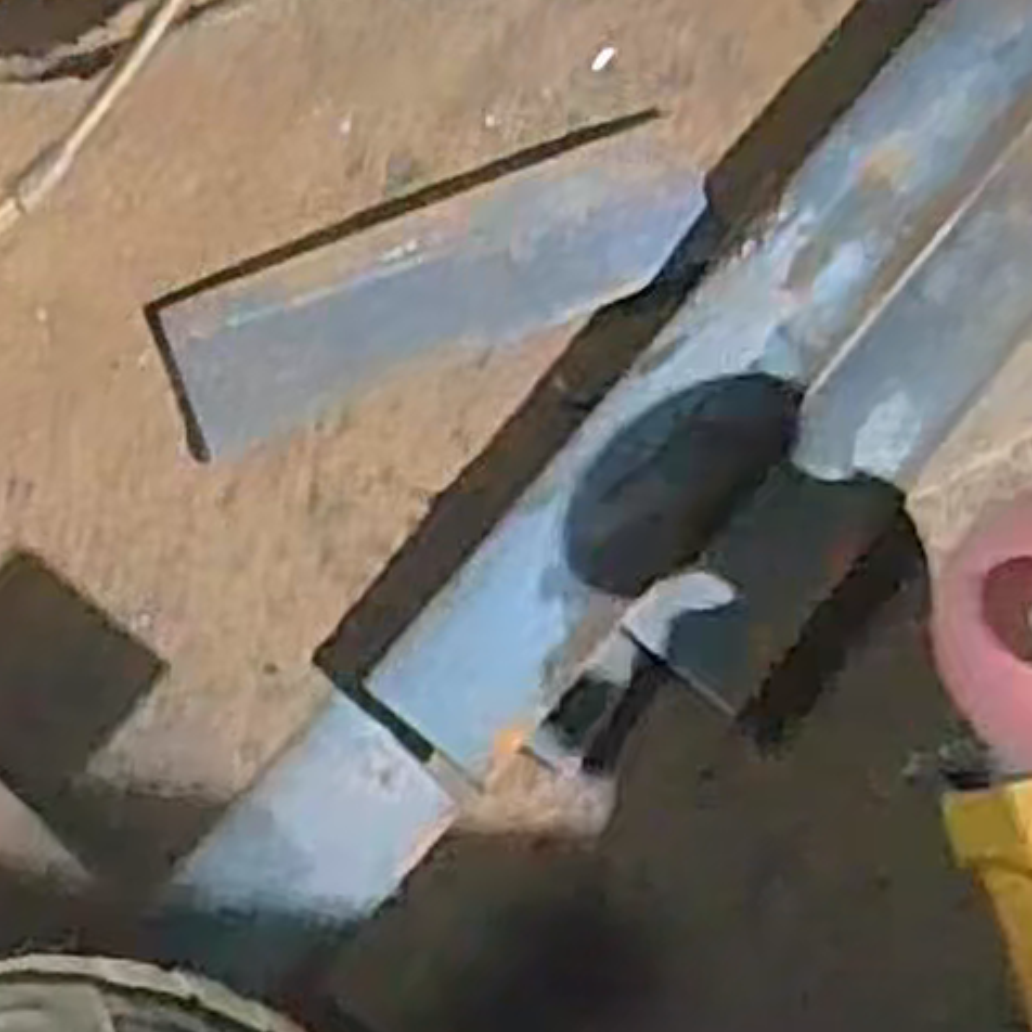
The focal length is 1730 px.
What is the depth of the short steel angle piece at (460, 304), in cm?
53.2
